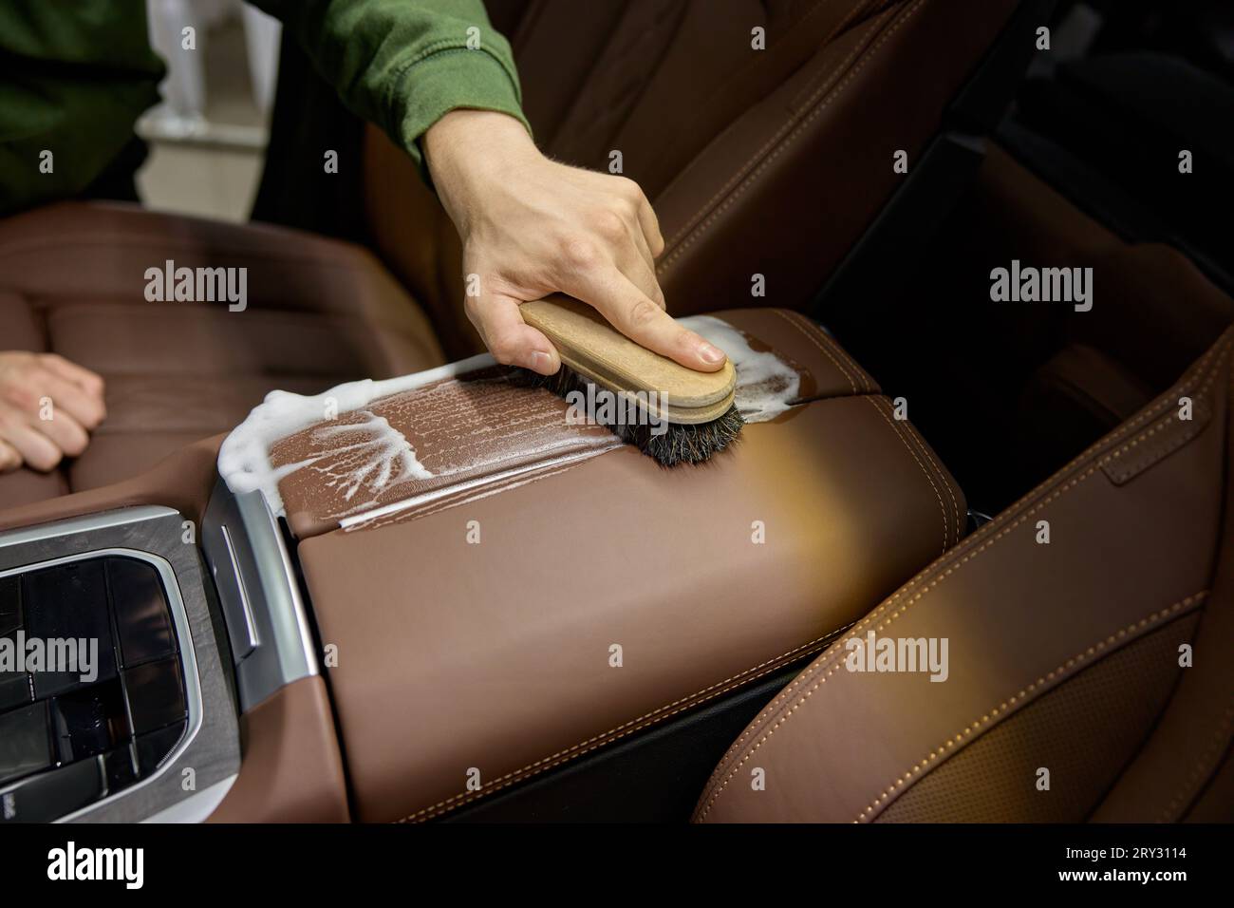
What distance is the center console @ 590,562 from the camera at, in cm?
55.9 cm.
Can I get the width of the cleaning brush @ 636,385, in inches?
1.7 in.
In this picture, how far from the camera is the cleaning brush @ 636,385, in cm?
57.2 cm.
